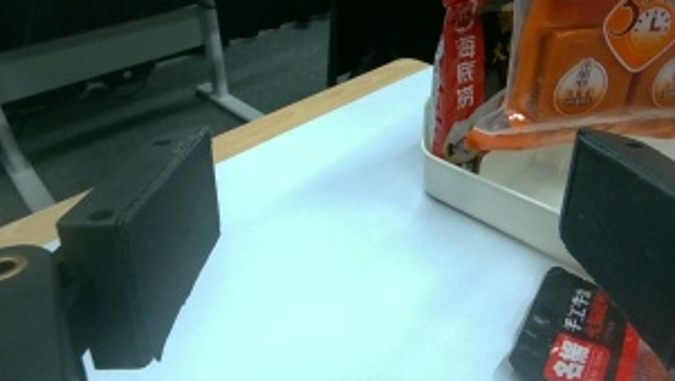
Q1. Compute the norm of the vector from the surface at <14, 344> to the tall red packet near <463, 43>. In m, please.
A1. approx. 0.356 m

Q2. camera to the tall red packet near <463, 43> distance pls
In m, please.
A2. approx. 0.362 m

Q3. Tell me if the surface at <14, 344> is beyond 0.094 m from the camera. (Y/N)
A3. N

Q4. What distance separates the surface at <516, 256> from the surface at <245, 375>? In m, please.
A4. approx. 0.224 m

